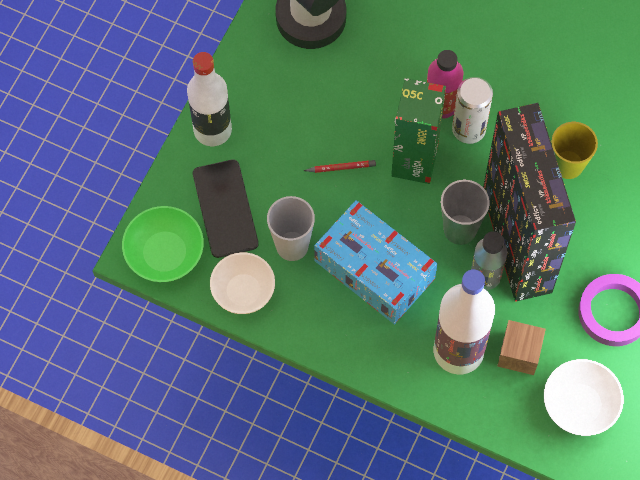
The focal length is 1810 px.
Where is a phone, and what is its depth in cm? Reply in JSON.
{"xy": [225, 208], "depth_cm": 277.7}
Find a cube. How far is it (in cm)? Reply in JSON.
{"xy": [521, 347], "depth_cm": 264.2}
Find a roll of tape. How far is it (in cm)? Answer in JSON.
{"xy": [591, 322], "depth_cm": 268.9}
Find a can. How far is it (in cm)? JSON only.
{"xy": [472, 110], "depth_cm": 270.9}
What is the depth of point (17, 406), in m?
2.073
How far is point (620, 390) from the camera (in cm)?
263.4
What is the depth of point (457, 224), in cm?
266.2
